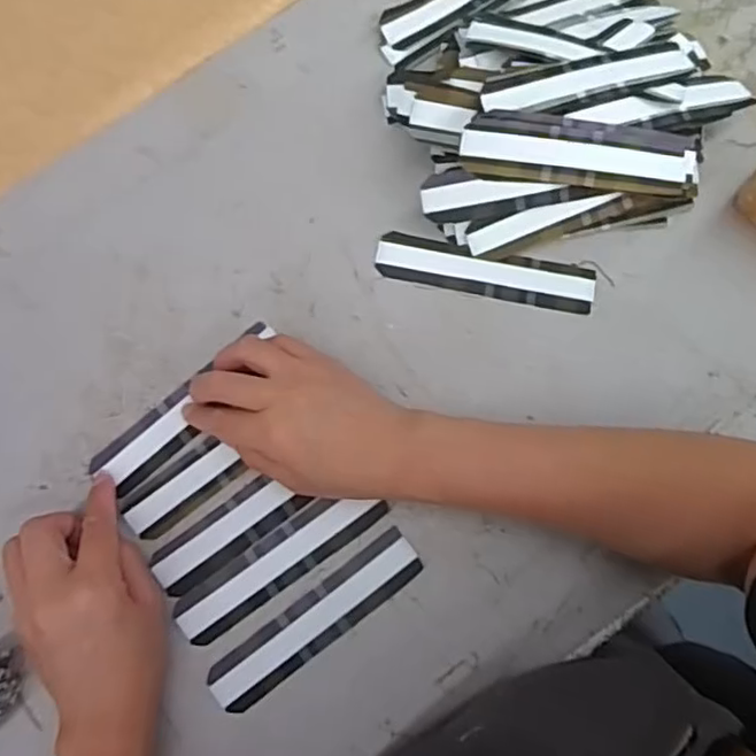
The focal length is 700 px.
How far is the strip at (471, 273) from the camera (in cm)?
46.7
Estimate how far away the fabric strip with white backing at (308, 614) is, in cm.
42.2
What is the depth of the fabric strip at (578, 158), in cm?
43.3
